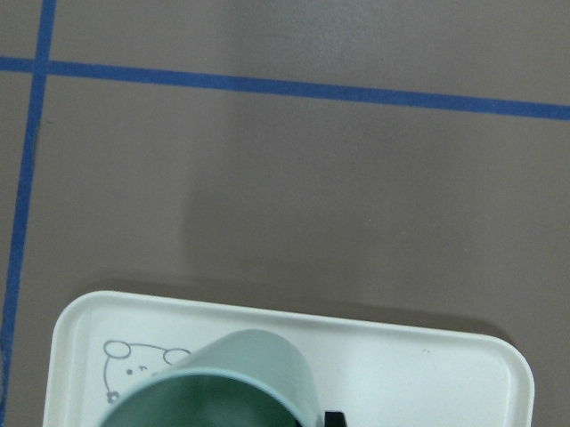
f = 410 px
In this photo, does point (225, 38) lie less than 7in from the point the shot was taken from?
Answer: nope
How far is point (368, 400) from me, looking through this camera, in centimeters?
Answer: approximately 27.1cm
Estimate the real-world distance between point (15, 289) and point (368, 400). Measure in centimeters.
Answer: approximately 25.3cm
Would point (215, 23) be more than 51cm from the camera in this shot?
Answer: nope
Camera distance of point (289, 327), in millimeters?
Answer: approximately 273mm
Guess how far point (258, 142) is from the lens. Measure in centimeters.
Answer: approximately 27.8cm
